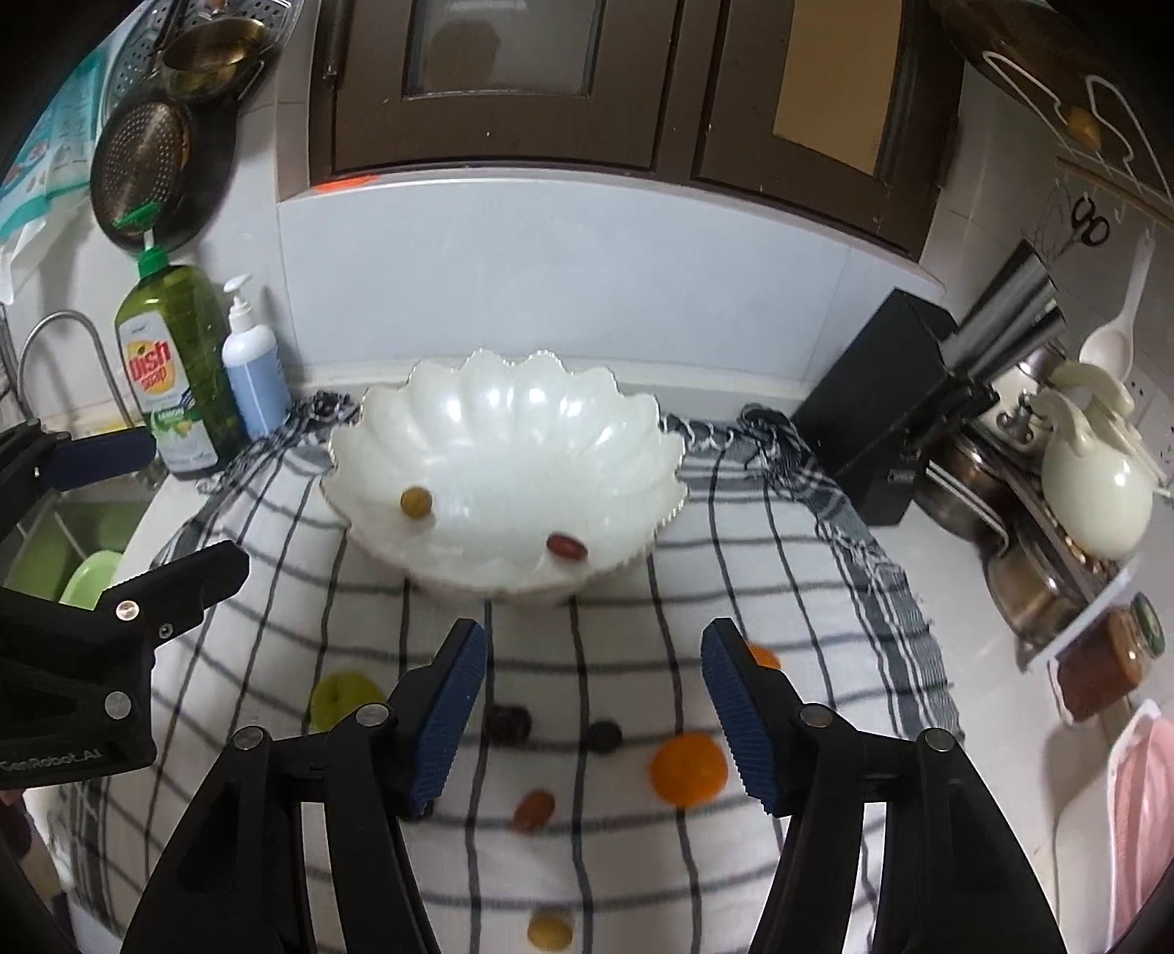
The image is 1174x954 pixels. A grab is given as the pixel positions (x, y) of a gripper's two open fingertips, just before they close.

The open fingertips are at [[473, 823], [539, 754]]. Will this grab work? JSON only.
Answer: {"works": false, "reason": "misses"}

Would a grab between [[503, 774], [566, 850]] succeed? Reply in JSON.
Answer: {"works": true}

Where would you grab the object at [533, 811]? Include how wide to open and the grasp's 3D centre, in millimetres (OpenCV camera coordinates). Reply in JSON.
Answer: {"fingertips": [[515, 862], [556, 762]], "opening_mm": 67, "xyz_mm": [-32, 172, 209]}

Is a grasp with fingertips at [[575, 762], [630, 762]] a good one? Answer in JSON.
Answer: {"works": false, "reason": "slips"}

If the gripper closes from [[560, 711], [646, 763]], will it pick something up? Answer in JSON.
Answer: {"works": false, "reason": "blocked"}

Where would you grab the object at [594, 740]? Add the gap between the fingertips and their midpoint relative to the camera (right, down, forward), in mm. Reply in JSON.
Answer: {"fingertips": [[568, 737], [635, 740]], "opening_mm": 41, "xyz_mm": [5, 141, 247]}

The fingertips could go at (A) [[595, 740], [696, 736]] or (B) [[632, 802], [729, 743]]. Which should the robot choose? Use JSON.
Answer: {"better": "B", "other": "slips"}

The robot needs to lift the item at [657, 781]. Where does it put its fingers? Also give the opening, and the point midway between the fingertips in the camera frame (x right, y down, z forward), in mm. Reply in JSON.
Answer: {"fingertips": [[652, 733], [713, 817]], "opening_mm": 66, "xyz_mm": [52, 159, 229]}

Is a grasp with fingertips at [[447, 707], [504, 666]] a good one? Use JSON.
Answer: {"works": false, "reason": "misses"}

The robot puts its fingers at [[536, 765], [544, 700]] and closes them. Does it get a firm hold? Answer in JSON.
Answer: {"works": false, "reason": "slips"}

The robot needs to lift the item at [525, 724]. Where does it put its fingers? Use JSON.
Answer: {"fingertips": [[506, 760], [511, 698]]}

